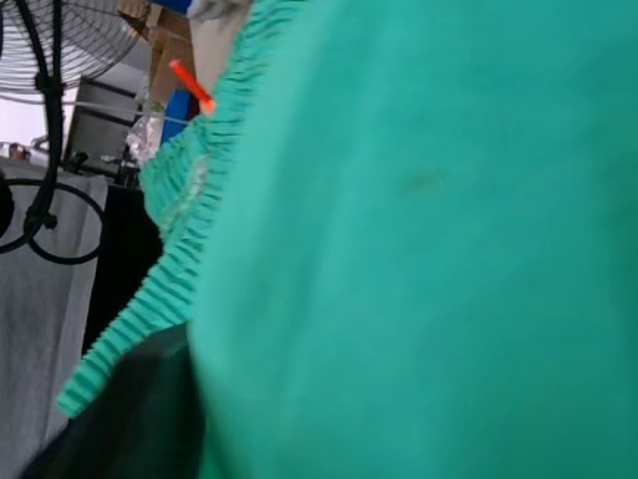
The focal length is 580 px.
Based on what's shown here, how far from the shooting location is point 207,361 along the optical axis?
0.274ft

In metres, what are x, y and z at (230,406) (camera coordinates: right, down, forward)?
(-0.012, 0.023, 0.080)

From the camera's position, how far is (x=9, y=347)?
58.1 cm

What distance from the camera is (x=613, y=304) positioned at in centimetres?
7.5

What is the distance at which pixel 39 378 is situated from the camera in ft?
1.916

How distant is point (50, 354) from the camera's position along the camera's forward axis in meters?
0.588

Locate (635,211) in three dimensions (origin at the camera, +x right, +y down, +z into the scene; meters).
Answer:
(0.044, -0.004, 0.078)

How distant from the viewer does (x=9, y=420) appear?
0.577 m

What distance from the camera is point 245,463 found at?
0.077 metres

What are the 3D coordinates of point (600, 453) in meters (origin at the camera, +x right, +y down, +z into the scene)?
(0.035, 0.027, 0.069)

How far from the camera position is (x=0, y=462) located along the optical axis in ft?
1.882

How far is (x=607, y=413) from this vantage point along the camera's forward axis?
0.231 feet
